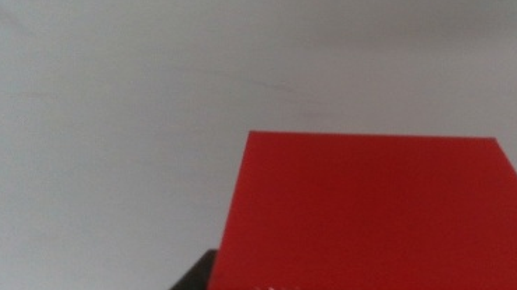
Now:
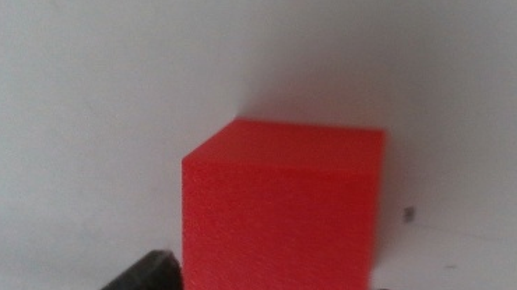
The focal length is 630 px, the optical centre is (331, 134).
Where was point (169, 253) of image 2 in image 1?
on the gripper
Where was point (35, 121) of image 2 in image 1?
out of view
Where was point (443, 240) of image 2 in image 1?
out of view
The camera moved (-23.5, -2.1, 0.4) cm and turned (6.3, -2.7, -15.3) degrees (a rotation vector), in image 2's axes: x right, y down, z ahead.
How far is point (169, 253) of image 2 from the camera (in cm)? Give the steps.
Match in image 1: it moves with the camera, so can't triangulate
Depth ≈ 11.6 cm
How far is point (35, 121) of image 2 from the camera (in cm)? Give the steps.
Match in image 1: out of view, so can't triangulate
Depth ≈ 20.4 cm
